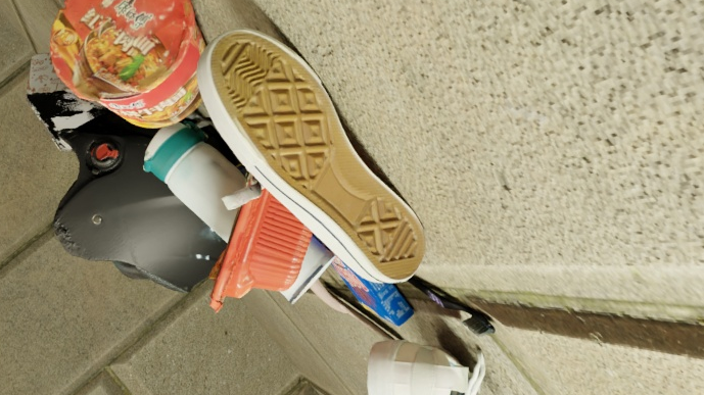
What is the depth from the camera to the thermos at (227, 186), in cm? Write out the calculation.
Edges: (151, 139), (311, 287)
Real size across the line of sight ≈ 22.7 cm
Apparent size = √((311 - 151)² + (287 - 139)²) = 218 px
Focal length ≈ 940 px
Depth = focal length · real size / apparent size = 940 · 22.7 / 218 = 97.9 cm
